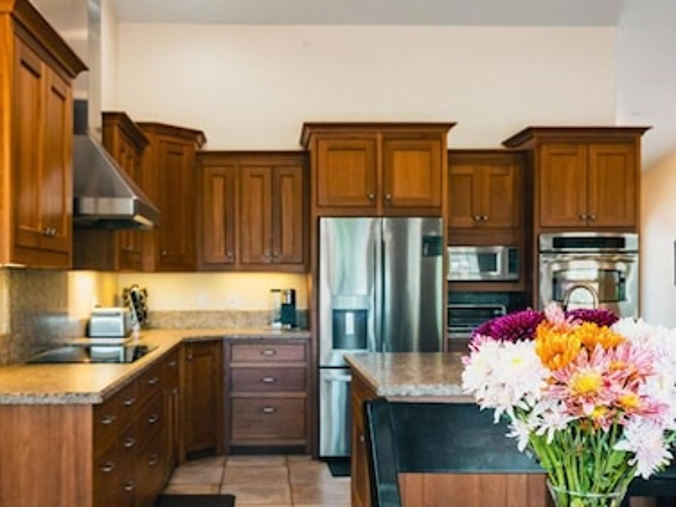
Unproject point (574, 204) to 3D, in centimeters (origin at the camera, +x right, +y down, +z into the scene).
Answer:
(177, -36, 525)

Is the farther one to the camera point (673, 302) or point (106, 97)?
point (673, 302)

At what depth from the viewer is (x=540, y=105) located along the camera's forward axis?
5.80 m

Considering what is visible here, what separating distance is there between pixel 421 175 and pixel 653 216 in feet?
20.7

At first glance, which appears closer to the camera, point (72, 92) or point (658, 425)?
point (658, 425)

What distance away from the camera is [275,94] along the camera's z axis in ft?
18.4

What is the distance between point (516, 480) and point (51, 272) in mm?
2682

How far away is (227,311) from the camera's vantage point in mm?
5549

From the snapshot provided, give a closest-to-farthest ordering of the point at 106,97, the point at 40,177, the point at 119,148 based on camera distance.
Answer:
the point at 40,177
the point at 119,148
the point at 106,97

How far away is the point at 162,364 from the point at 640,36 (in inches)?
194

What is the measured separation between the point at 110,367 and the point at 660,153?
8.72 meters

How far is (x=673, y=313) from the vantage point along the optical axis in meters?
9.46

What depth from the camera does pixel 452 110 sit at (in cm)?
572

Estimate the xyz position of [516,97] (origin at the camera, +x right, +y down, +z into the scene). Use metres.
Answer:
(1.47, -1.28, 5.78)

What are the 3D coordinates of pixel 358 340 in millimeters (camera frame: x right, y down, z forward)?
(140, 618, 4751)

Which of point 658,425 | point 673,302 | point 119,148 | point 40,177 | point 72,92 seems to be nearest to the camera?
point 658,425

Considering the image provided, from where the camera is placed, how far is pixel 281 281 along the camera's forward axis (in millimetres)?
5621

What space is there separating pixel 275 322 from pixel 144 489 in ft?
7.82

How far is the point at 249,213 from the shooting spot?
5.27 metres

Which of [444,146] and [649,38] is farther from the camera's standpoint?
[649,38]

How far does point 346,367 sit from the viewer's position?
4.75 m

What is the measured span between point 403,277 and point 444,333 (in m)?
0.49

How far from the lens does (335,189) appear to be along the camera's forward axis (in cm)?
487
